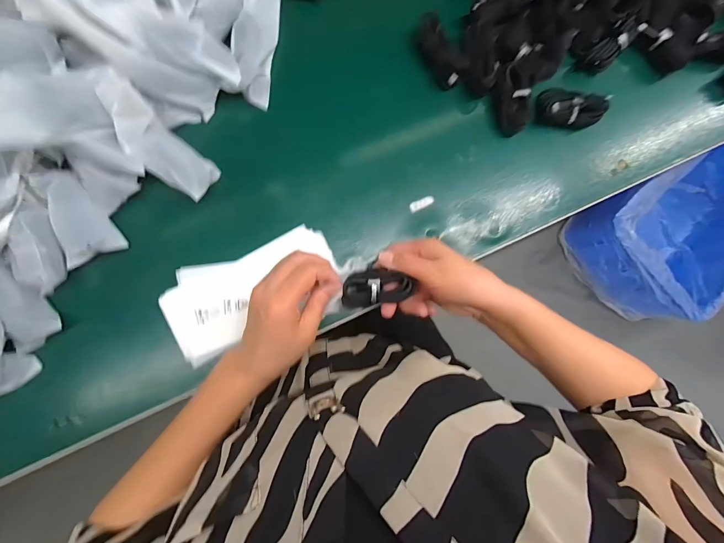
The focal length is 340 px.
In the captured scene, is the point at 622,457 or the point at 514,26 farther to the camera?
the point at 514,26

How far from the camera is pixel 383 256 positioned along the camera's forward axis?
33.9 centimetres

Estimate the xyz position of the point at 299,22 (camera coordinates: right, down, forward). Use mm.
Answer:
(-74, -297, 403)

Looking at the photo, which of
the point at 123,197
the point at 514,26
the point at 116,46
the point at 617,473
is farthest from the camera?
the point at 514,26

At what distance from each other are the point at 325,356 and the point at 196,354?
0.437 feet

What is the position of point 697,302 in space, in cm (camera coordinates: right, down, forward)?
(100.8, 9.4, 101.7)

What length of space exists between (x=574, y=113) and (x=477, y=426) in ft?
1.249

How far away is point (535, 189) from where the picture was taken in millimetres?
415

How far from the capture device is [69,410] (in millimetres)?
477

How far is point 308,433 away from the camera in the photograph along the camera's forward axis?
8.93 inches

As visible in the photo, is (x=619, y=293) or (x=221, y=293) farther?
(x=619, y=293)

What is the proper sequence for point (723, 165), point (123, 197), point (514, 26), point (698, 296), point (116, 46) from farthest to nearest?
1. point (723, 165)
2. point (698, 296)
3. point (514, 26)
4. point (123, 197)
5. point (116, 46)

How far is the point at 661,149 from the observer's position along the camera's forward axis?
0.432 metres

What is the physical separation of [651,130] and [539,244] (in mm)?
787

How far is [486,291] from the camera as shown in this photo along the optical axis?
31.2cm

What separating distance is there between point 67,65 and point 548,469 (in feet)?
1.693

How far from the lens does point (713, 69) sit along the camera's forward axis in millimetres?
462

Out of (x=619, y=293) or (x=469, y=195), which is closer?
(x=469, y=195)

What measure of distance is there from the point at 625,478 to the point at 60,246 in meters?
0.517

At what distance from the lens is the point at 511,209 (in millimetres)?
407

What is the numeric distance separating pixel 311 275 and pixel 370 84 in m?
0.286

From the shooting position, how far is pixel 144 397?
1.898 feet

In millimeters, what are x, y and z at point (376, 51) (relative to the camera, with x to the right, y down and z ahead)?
(18, -275, 422)
